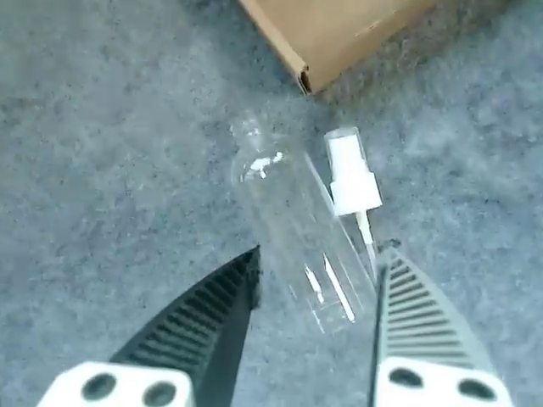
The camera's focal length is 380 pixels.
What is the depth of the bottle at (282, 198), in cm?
20.5
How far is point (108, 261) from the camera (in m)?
0.230
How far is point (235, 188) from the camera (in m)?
0.213
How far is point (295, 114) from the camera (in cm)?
20.5
